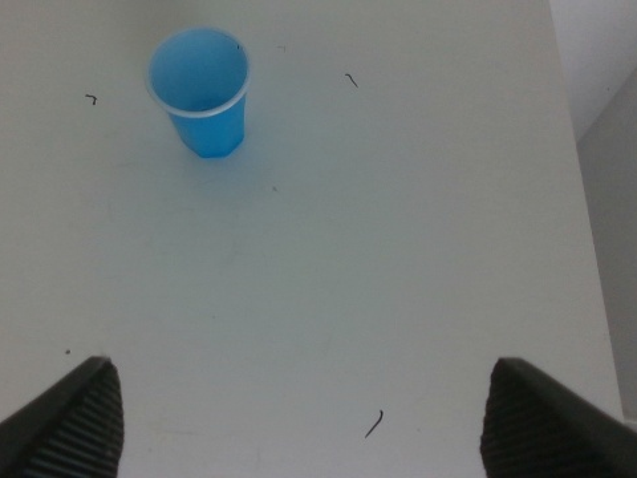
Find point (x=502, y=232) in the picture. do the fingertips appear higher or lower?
In the picture, the fingertips appear lower than point (x=502, y=232).

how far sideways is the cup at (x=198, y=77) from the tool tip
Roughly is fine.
About 0.06 metres left, I think.

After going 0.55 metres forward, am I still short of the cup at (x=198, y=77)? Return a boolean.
False

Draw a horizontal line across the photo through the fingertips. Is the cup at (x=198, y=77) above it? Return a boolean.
True.

